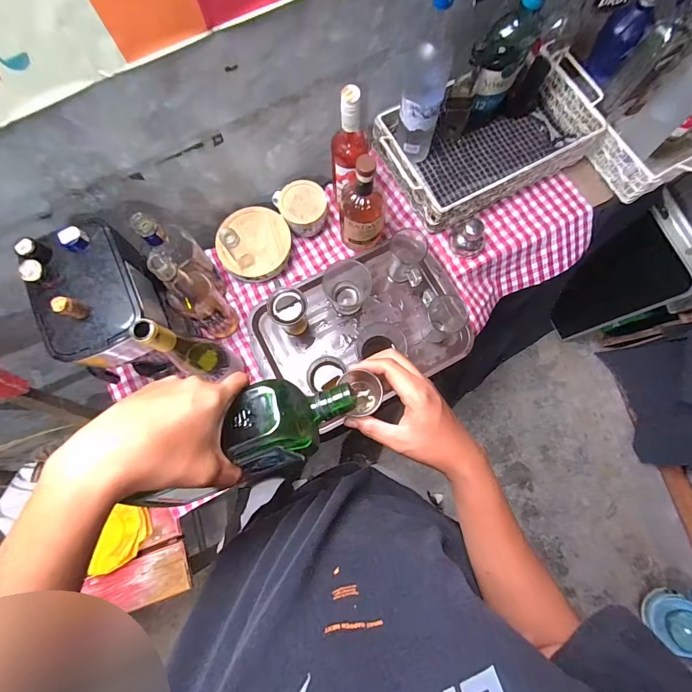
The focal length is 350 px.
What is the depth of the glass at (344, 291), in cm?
72.2
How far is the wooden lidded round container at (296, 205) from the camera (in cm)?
74.8
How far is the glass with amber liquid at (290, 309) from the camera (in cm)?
68.5
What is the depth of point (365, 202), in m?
0.630
